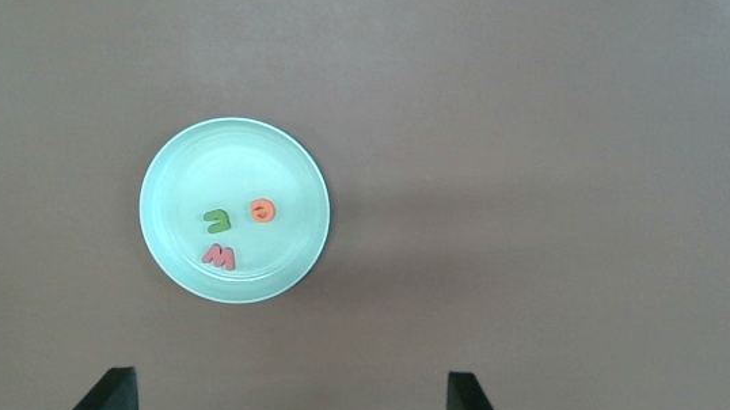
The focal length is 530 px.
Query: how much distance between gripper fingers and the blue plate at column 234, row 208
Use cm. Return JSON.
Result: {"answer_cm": 41.7}
